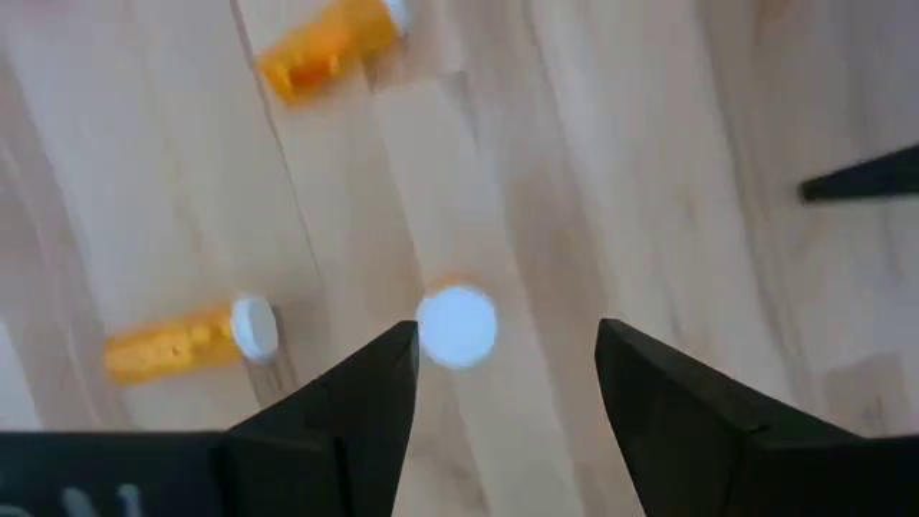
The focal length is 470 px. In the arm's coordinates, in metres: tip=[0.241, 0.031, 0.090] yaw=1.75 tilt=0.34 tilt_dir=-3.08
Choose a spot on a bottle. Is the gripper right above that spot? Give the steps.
Bottle: pixel (203, 339)
Spot straight below the gripper: (480, 299)
Gap right in the picture ≈ -0.113 m
Gap up in the picture ≈ -0.014 m
Picture right, in the arm's axes = (cos(yaw), sin(yaw)) = (cos(1.75), sin(1.75)) = (-0.178, 0.984)
Picture up, in the arm's axes = (-sin(yaw), cos(yaw)) = (-0.984, -0.178)
Move = gap right × picture right + gap up × picture up = -0.113 × (-0.178, 0.984) + (-0.014) × (-0.984, -0.178) = (0.034, -0.109) m
New position = tip + move = (0.241, 0.031) + (0.034, -0.109) = (0.275, -0.078) m
Length of the move = √(0.034² + (-0.109)²) = 0.114 m
Lined up (within 0.02 m)? 0.114 ≥ 0.02, so no
